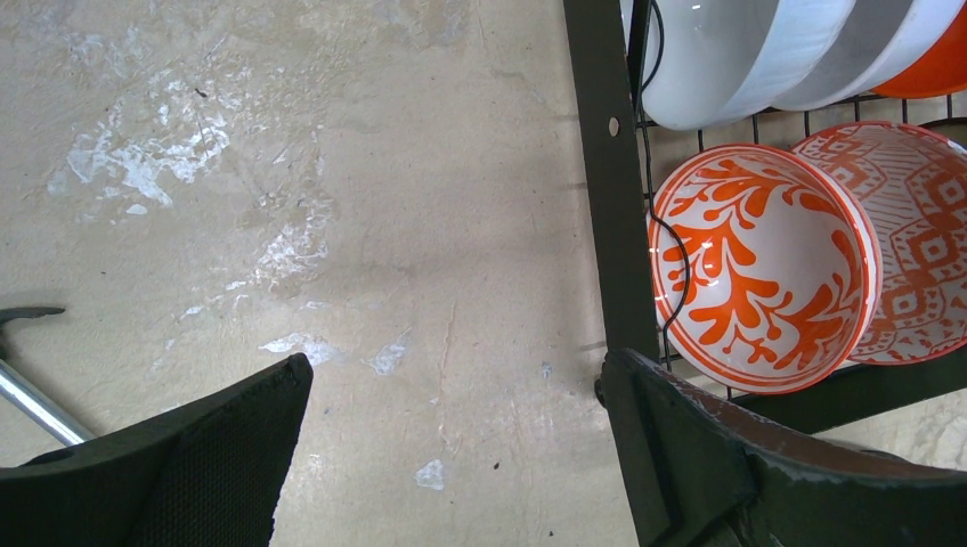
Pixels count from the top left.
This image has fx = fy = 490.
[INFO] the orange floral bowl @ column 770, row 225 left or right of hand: right
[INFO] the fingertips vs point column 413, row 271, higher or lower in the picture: lower
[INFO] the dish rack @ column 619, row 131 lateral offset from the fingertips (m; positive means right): +0.063
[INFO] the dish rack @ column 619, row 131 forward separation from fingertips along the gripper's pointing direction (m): 0.106
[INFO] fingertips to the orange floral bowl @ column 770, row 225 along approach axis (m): 0.106
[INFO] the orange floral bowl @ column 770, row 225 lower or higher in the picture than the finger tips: higher
